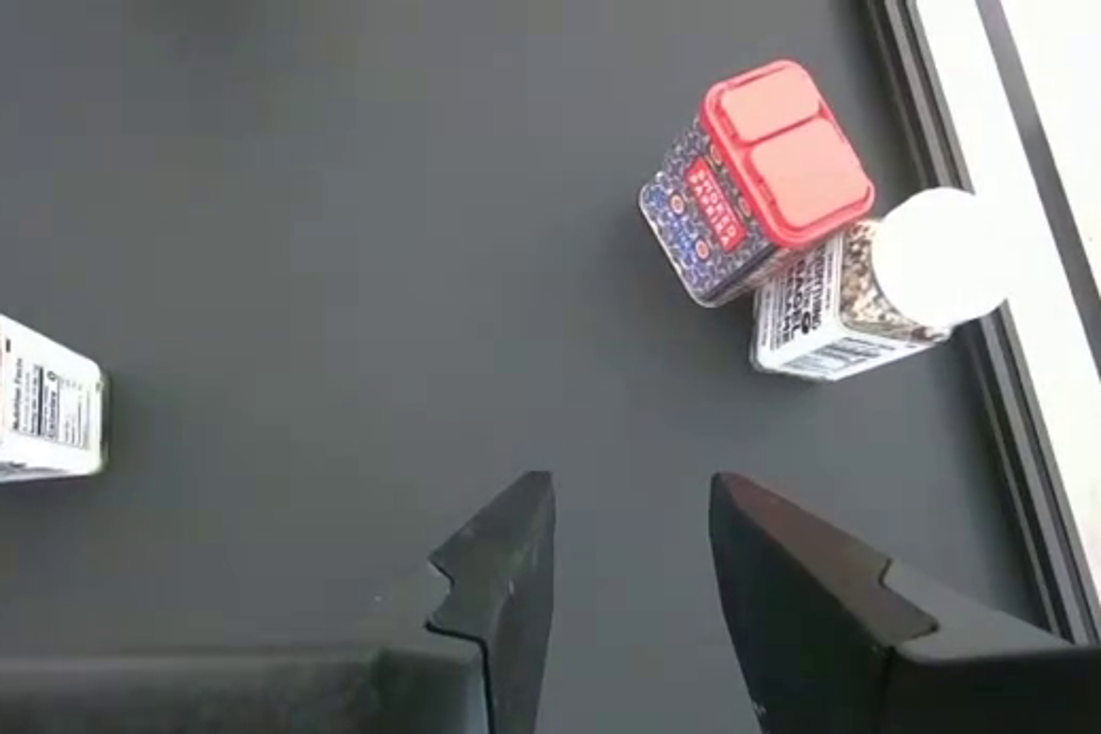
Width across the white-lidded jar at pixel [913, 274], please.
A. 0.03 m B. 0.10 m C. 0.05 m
C

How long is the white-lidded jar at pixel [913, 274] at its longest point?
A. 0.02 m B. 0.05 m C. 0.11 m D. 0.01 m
C

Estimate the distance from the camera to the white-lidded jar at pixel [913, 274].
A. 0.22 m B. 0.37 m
A

